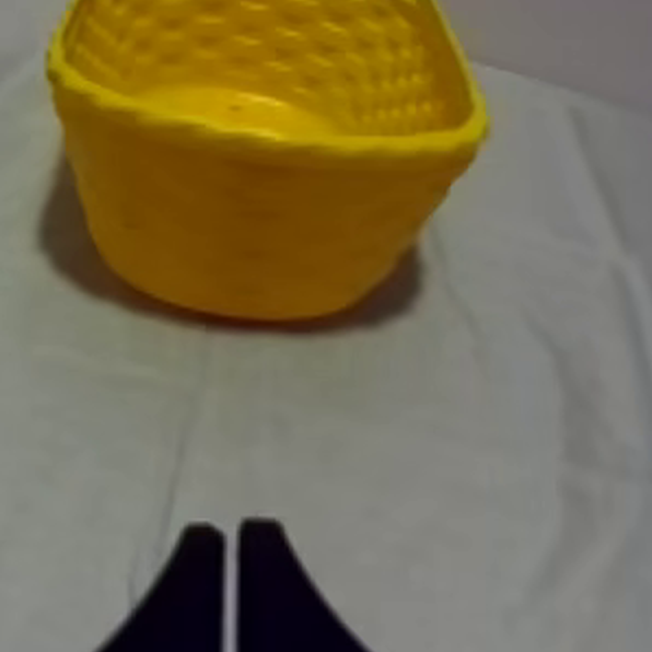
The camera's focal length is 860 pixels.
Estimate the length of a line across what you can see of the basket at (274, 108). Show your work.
Real span ≈ 16.1 cm
Opposite edges: (66, 130), (486, 130)
Span in the image = 486 - 66 = 420 px
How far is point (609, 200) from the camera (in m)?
0.506
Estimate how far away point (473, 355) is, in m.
0.383
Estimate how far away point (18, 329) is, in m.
0.344
